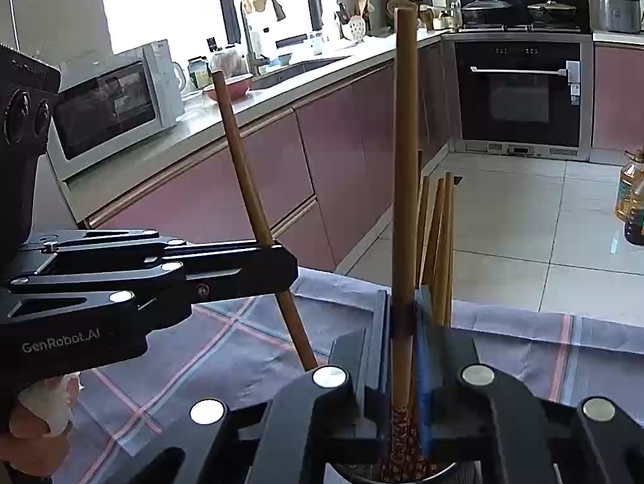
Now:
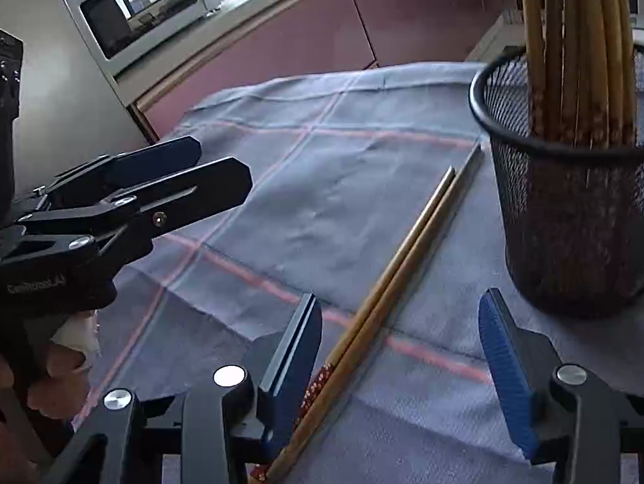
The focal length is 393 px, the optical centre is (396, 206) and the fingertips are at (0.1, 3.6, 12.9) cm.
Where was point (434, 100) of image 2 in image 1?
[334, 319]
